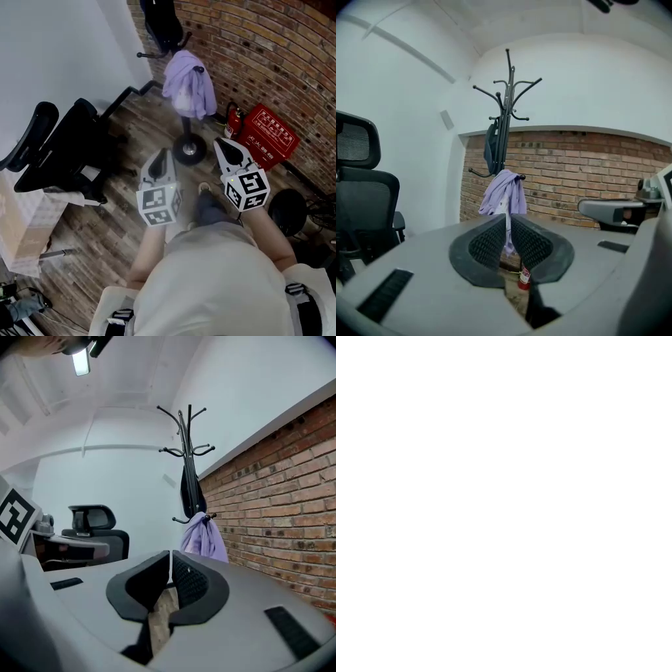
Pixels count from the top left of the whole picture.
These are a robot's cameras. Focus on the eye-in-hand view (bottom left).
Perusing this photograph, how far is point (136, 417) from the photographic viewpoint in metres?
1.391

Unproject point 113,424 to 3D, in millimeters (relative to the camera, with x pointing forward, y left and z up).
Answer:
(1268, 918, 1323)

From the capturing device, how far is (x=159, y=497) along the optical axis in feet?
4.380

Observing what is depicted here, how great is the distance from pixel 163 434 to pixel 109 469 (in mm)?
1069

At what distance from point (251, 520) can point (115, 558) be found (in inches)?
36.24

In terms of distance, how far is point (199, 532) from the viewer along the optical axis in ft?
1.074

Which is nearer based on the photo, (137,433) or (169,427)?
(137,433)

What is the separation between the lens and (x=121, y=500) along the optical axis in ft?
3.952

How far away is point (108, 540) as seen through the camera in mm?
527

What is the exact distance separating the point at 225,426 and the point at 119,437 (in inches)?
57.79

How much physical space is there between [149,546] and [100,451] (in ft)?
5.086

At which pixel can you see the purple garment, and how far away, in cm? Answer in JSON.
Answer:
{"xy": [205, 535], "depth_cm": 32.0}

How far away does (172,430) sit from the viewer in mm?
1520

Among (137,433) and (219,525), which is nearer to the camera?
(219,525)

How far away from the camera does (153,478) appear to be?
1360 mm

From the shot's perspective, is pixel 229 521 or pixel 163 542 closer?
pixel 229 521

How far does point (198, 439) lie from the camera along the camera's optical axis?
82.5cm

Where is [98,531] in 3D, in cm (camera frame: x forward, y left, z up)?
(51.0, 41.6, -16.3)
